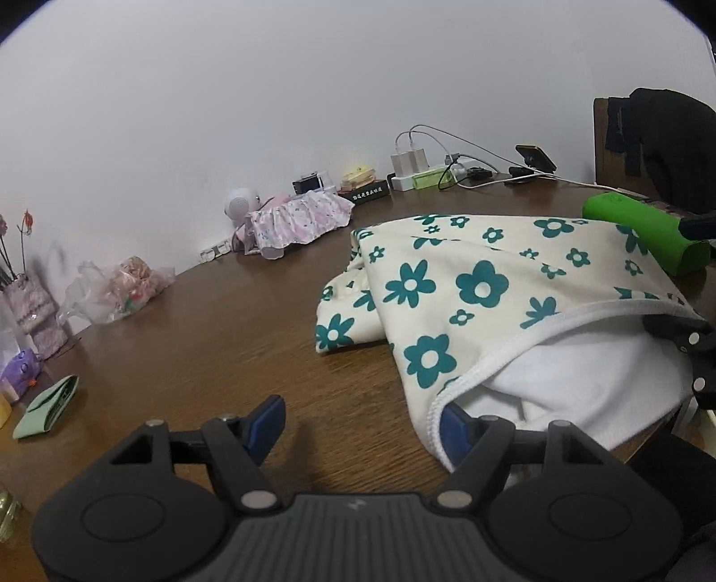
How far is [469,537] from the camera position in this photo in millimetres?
47

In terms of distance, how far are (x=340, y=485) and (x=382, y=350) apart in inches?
4.15

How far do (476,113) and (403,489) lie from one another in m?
0.97

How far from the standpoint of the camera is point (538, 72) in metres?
0.73

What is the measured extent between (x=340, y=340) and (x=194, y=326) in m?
0.25

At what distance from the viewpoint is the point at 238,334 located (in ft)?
1.06

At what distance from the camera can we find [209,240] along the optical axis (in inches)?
29.14

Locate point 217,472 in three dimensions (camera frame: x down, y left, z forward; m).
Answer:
(0.036, 0.034, 0.069)

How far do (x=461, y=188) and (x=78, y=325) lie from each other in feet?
3.39

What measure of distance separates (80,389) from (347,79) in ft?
2.79

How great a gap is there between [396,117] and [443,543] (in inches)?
34.97

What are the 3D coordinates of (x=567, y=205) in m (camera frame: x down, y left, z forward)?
(-0.161, -0.291, 0.374)

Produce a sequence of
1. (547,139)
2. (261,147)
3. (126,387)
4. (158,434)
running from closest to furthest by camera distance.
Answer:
(158,434) → (126,387) → (261,147) → (547,139)

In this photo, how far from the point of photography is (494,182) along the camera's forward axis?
0.57m

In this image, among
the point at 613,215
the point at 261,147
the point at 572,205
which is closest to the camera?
the point at 613,215

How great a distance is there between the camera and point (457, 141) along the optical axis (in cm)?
79.1

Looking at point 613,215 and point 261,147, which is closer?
point 613,215

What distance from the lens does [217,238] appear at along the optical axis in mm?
745

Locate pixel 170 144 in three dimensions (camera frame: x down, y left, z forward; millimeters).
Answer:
(-424, 451, 615)

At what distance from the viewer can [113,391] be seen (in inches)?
12.00

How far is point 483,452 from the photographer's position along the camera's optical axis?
0.249 ft

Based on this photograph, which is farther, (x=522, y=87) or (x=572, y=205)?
(x=522, y=87)

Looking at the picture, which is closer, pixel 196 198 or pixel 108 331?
pixel 108 331
